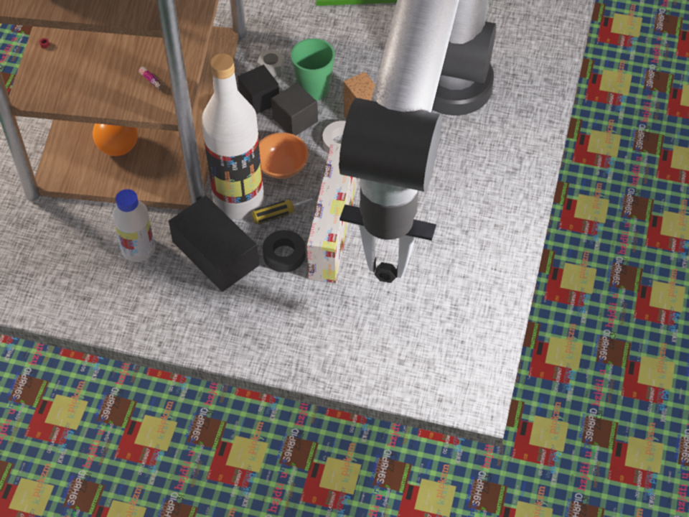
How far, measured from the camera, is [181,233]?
1930mm

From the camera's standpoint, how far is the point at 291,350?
188.4cm

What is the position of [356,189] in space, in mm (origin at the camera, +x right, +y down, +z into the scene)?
(18, -104, 2039)

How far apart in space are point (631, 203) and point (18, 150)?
5.406 ft

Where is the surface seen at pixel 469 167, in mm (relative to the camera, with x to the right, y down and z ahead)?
(189, -138, 2060)

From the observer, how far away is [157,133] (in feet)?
6.83

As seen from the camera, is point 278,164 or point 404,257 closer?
point 404,257

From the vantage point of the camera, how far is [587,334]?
294.0 centimetres

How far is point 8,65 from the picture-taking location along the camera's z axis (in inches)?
133.21

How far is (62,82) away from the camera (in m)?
1.90

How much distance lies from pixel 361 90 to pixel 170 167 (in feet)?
1.01

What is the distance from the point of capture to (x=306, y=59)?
6.976 ft

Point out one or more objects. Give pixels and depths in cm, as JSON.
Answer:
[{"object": "block", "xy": [295, 109], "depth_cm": 206.1}, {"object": "cube", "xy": [258, 87], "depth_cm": 209.0}]

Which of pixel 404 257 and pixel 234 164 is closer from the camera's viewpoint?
pixel 404 257

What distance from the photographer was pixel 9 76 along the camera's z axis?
11.035ft

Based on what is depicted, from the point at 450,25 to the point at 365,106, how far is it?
15.4 centimetres

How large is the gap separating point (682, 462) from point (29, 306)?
1.46 meters

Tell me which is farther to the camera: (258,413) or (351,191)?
(258,413)
